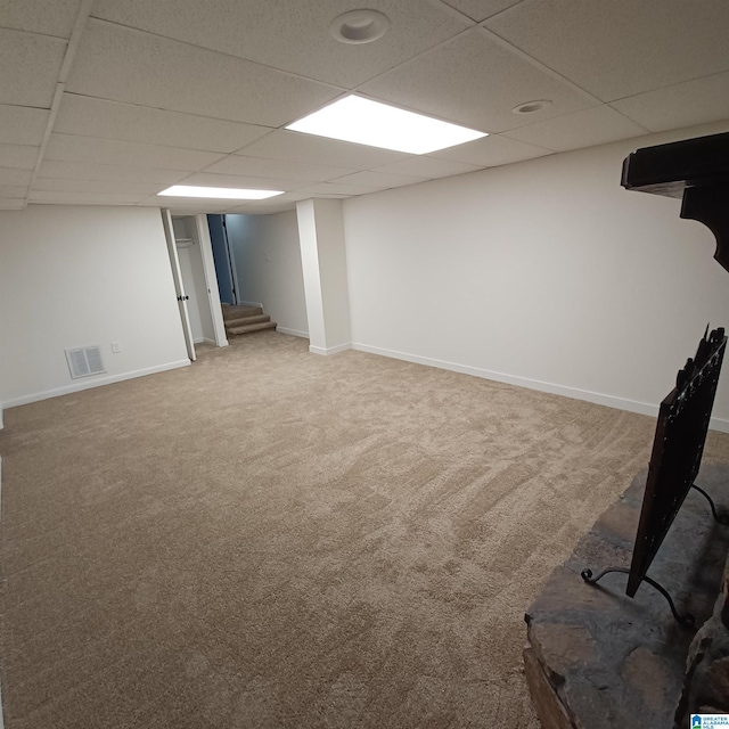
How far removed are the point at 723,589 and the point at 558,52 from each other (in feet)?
5.94

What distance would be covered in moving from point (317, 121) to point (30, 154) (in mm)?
1681

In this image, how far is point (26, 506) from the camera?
259 cm

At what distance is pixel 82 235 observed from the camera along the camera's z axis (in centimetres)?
459

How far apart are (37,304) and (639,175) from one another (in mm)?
5627

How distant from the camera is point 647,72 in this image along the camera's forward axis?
1661 mm

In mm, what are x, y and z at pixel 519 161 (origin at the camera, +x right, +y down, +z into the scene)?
(1411, -1845, 3512)

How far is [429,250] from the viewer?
179 inches

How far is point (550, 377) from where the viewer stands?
12.6 ft

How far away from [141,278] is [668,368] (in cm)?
585

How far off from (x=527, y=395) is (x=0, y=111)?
4091mm

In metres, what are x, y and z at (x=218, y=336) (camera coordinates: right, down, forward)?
(-2.52, -0.48, 6.67)

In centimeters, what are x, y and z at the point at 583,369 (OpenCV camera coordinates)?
(203, 5, 358)

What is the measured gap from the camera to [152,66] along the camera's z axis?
1346 millimetres

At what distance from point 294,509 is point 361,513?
426 mm

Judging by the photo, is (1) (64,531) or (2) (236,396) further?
(2) (236,396)

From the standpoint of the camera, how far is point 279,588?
1849mm

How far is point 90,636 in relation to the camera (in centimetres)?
167

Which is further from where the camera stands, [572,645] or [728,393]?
[728,393]

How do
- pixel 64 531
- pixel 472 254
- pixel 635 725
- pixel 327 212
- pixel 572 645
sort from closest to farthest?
1. pixel 635 725
2. pixel 572 645
3. pixel 64 531
4. pixel 472 254
5. pixel 327 212

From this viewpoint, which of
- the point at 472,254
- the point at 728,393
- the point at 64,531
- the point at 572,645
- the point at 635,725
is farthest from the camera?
the point at 472,254

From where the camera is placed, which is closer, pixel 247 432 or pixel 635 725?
pixel 635 725

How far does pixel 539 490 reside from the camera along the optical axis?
7.97ft
